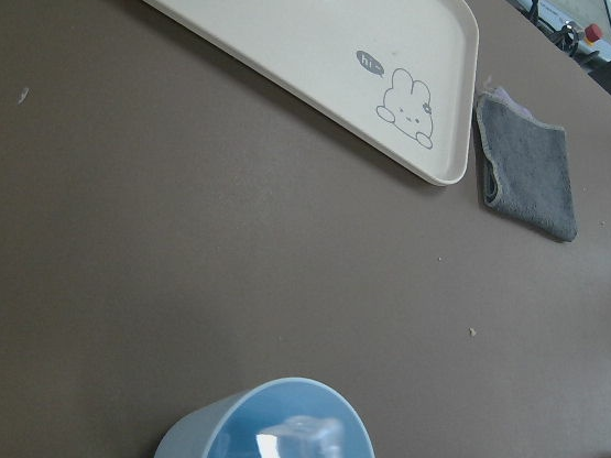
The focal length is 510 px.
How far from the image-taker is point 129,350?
0.246 metres

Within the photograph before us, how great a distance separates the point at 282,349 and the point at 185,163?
4.70 inches

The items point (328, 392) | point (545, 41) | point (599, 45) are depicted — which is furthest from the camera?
point (599, 45)

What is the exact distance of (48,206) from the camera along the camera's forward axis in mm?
247

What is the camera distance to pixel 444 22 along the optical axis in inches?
19.01

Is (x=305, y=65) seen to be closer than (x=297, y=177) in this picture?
No

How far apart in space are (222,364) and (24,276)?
0.103 m

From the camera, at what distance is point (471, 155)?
0.445 meters

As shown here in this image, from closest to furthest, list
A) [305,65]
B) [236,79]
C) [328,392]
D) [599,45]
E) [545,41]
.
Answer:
[328,392] < [236,79] < [305,65] < [545,41] < [599,45]

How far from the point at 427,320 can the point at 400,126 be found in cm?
15.3

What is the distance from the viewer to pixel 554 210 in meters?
0.471

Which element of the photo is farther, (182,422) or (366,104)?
(366,104)

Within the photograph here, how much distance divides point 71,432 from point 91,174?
0.403 feet

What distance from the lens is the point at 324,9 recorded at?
39.7 centimetres

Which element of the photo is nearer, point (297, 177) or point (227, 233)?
point (227, 233)

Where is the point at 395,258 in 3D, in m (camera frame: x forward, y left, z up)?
(0.360, -0.064, -0.021)

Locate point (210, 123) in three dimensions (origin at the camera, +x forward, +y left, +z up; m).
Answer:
(0.311, 0.057, 0.063)

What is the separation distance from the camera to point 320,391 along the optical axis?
0.203 metres

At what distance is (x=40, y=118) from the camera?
25.8 cm

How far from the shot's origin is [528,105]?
0.528 m

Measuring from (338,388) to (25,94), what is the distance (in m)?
0.231

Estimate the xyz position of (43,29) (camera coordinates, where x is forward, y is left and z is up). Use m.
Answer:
(0.273, 0.138, 0.105)

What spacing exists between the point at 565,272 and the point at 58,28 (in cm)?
44.6
